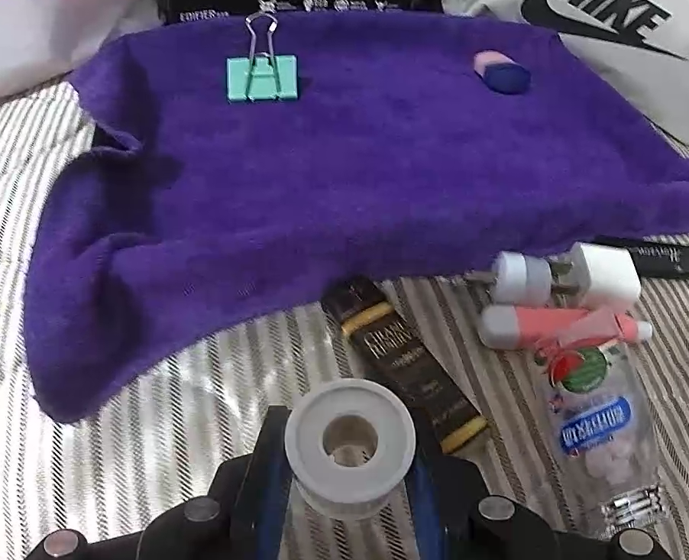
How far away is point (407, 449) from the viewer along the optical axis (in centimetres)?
9.3

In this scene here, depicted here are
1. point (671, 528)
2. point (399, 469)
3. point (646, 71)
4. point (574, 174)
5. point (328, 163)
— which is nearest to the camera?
point (399, 469)

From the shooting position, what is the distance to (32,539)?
116 millimetres

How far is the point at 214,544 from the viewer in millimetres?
68

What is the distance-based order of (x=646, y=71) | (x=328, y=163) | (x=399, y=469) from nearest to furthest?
(x=399, y=469) < (x=328, y=163) < (x=646, y=71)

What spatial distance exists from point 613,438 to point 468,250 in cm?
9.4

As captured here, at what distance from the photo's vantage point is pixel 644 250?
0.213 metres

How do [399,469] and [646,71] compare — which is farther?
[646,71]

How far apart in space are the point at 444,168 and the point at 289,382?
5.59 inches

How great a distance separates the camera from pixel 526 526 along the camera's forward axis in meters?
0.068

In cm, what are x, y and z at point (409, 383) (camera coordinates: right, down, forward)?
(2.2, 3.6, 15.9)

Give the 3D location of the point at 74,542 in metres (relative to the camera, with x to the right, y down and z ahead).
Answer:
(-0.046, 0.044, 0.061)

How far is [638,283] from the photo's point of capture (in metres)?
0.179

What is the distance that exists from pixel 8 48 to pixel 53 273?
231 millimetres

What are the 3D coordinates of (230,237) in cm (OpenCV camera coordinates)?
(-3.8, -1.4, 15.4)

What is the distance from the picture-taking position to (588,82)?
29.3 centimetres

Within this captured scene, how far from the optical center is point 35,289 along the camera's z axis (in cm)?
12.8

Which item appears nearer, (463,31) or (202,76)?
(202,76)

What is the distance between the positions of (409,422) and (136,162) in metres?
0.169

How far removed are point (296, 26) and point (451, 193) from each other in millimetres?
167

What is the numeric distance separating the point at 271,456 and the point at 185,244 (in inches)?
3.36

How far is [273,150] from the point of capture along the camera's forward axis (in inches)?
9.32

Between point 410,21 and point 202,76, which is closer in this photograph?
point 202,76
